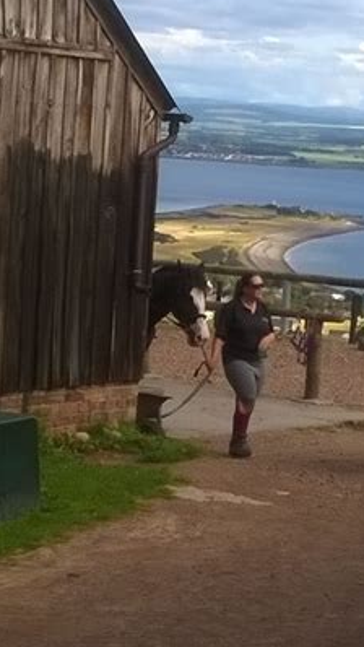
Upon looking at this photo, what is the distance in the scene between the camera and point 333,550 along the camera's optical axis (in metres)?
13.0

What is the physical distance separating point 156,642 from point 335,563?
108 inches

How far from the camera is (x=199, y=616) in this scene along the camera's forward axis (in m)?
10.6

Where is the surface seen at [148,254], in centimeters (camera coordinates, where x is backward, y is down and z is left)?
(-1775, -62, 30)

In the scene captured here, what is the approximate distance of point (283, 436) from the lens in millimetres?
19169

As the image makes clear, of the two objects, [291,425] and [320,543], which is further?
[291,425]

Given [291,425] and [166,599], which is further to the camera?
[291,425]

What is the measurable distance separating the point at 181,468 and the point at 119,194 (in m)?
2.58

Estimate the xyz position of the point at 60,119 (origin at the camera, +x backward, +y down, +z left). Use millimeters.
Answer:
(-16472, -1691, 1003)

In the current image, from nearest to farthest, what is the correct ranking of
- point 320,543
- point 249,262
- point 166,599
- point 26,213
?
point 166,599
point 320,543
point 26,213
point 249,262

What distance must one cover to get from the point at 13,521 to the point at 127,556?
100cm

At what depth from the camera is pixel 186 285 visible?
60.5 ft

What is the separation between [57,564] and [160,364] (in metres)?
13.2

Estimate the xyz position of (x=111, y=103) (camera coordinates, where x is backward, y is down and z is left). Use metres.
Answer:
(-17.09, -1.90, 0.61)

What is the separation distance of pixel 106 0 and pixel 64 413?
351cm

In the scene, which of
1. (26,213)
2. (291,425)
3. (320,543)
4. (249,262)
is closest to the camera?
(320,543)

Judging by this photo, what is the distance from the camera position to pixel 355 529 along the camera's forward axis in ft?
45.8

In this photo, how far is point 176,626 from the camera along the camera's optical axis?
10.4 meters

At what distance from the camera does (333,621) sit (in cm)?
1063

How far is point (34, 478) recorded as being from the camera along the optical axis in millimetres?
13351

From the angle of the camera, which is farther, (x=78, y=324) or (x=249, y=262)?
(x=249, y=262)

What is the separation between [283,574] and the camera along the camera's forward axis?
1199cm

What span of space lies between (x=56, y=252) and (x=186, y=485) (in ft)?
7.99
